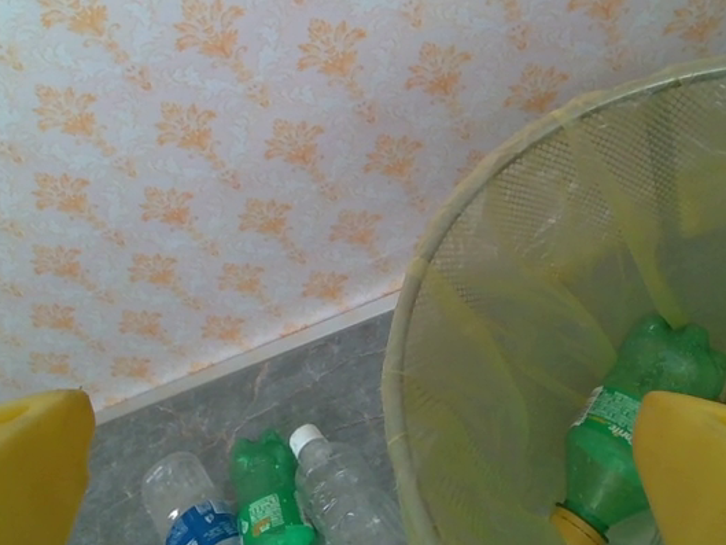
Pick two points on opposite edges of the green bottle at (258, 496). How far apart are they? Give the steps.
Actual size ≈ 5.2 cm
Opposite edges: (237, 502), (295, 488)
Size in pixels = √((295 − 237)² + (502 − 488)²) = 60 px
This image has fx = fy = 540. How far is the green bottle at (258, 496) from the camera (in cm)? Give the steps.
Depth = focal length × actual size / size in pixels = 540 × 5.2 / 60 = 46.8 cm
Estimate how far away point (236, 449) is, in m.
0.52
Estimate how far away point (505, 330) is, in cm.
27.8
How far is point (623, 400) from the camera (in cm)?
32.9
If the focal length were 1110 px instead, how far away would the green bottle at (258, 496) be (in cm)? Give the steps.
Depth = focal length × actual size / size in pixels = 1110 × 5.2 / 60 = 96.2 cm
